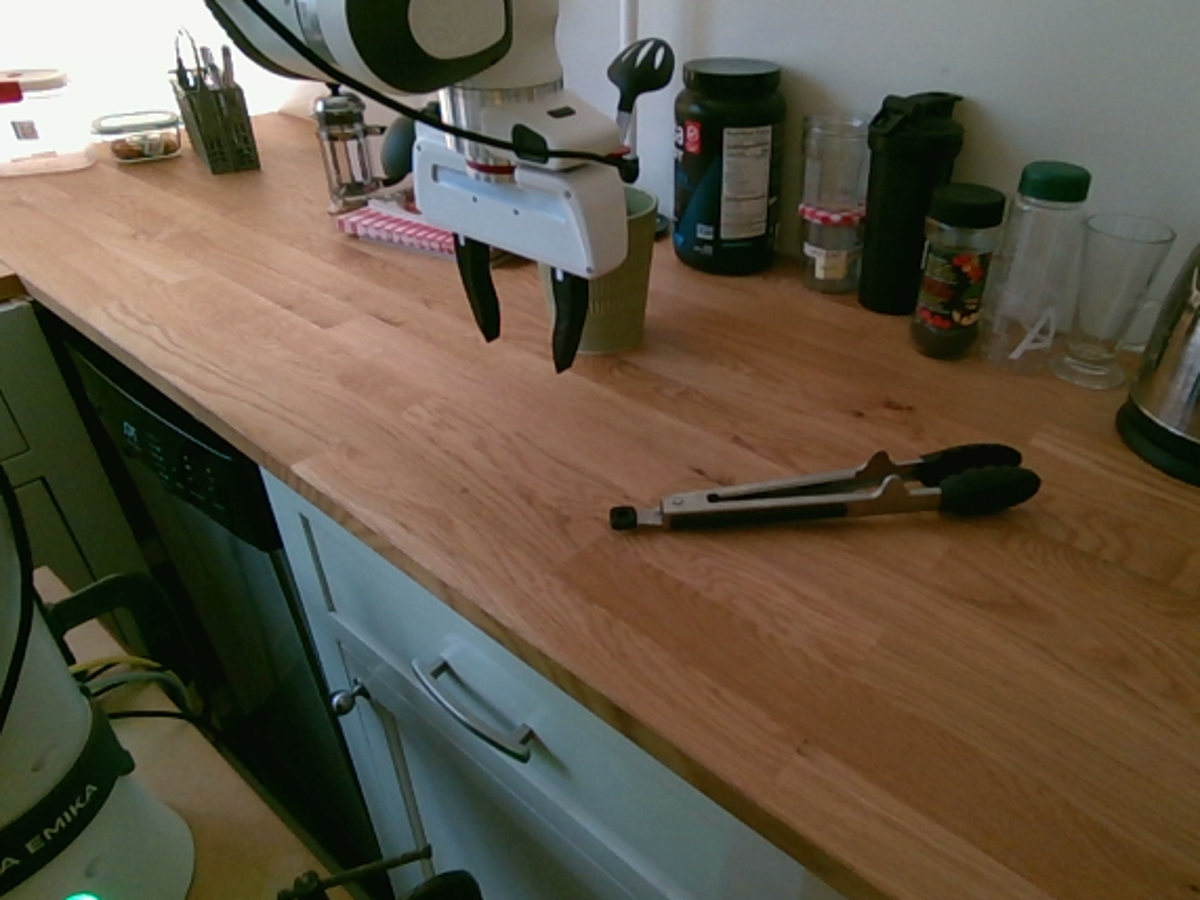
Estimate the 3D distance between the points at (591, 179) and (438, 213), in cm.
16.9
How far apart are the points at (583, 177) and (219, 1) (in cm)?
23.7
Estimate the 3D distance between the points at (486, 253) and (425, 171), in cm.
7.8
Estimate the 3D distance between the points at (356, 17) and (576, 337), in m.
0.28
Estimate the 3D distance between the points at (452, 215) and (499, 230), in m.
0.05
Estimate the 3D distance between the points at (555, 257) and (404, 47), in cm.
18.1
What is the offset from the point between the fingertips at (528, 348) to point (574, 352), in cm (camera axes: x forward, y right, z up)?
-2.5, 4.2, -0.5
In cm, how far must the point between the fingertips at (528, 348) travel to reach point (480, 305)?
5.3
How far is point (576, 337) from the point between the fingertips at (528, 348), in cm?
5.6
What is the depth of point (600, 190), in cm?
56.3
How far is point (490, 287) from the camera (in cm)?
69.3
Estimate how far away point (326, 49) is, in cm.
47.3
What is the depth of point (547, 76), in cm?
55.9
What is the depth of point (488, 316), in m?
0.70
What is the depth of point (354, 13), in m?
0.45
